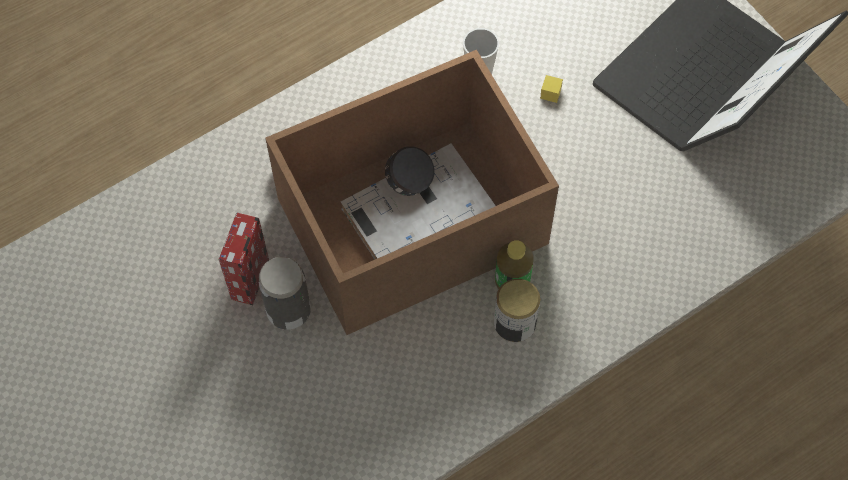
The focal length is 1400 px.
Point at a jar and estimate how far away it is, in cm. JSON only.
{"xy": [284, 293], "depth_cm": 230.8}
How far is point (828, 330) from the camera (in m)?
3.136
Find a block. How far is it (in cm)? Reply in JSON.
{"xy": [551, 88], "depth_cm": 261.3}
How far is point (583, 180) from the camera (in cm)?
256.4
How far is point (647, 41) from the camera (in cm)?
268.4
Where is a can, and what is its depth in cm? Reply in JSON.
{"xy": [409, 171], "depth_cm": 248.2}
